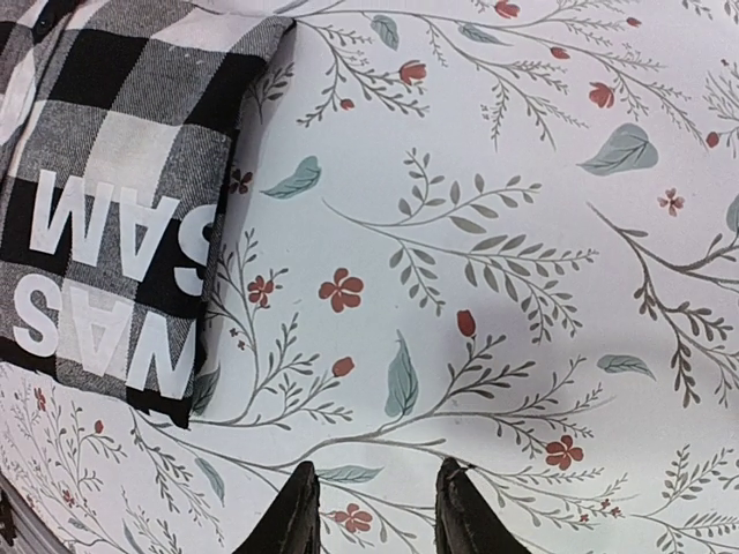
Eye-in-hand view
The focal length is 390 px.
The point at 378,82 lies at roughly 15.0 centimeters from the camera.
The point at 587,524 lies at roughly 11.7 centimeters from the camera.
The point at 106,410 lies at roughly 18.5 centimeters from the camera.
The point at 680,177 lies at roughly 11.6 centimeters from the camera.
The point at 650,155 lies at roughly 11.9 centimeters from the camera.
The point at 567,204 lies at roughly 12.8 centimeters from the camera.
From the lens, the point at 655,349 is about 11.6 centimeters away.
